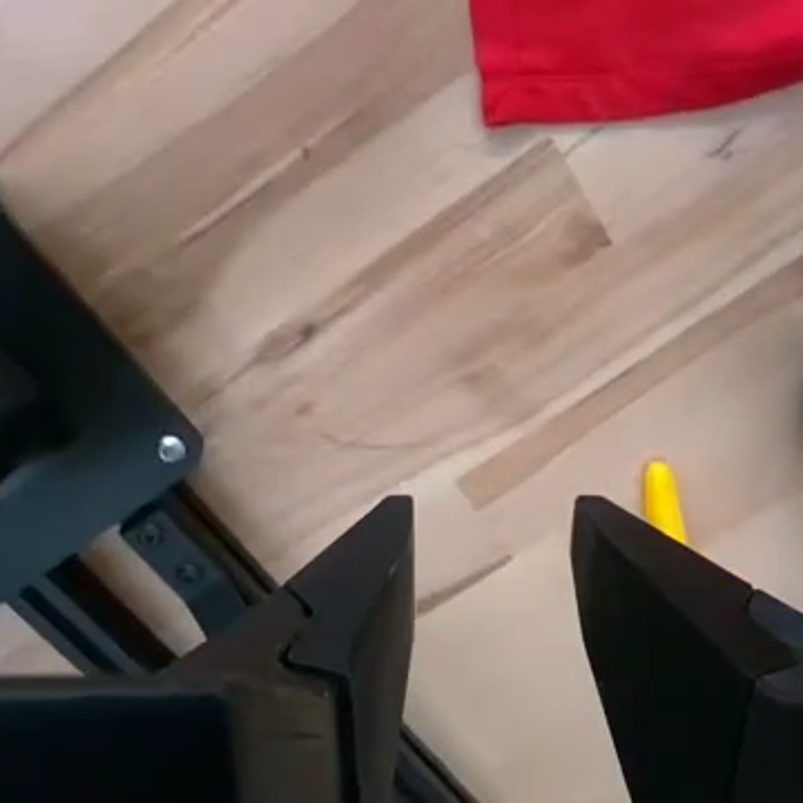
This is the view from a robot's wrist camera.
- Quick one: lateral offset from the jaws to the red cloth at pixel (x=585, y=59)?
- Right 3.7 centimetres
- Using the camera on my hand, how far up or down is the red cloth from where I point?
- Up 8.2 centimetres
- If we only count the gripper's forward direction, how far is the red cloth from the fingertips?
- 16.3 centimetres
